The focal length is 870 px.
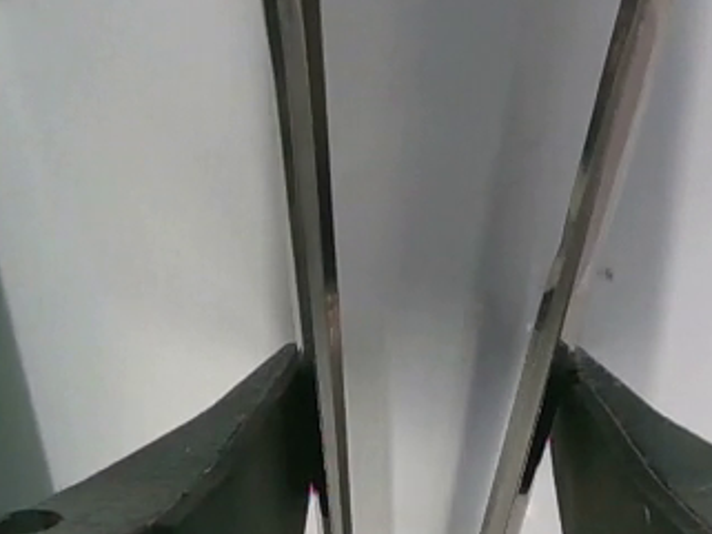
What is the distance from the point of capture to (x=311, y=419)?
140mm

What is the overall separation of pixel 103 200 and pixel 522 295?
7.0cm

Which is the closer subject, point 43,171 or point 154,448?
point 154,448

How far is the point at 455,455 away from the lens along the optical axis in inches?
6.35

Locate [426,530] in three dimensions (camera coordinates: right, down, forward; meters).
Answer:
(0.014, 0.053, 0.172)

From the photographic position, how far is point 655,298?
141mm

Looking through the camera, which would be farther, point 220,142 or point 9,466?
point 9,466

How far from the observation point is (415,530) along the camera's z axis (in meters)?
0.172

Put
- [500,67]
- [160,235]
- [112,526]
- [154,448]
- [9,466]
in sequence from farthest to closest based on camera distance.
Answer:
1. [9,466]
2. [160,235]
3. [500,67]
4. [154,448]
5. [112,526]

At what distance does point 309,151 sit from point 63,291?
52 millimetres

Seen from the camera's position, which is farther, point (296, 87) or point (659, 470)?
point (296, 87)

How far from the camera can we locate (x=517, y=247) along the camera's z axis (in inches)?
5.46

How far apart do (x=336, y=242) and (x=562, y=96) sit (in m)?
0.043

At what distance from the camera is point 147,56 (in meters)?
0.130

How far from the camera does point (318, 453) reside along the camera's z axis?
0.148 metres

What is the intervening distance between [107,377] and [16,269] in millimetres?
25

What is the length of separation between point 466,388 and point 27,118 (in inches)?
3.32

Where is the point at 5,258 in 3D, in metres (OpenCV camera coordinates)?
(-0.058, -0.001, 0.151)

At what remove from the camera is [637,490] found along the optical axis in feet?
0.272

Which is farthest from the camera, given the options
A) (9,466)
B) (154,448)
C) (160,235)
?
(9,466)

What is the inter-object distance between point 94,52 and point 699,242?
9.8 centimetres

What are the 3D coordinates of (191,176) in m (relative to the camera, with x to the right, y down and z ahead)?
(-0.025, -0.014, 0.139)

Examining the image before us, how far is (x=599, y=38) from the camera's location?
121 mm
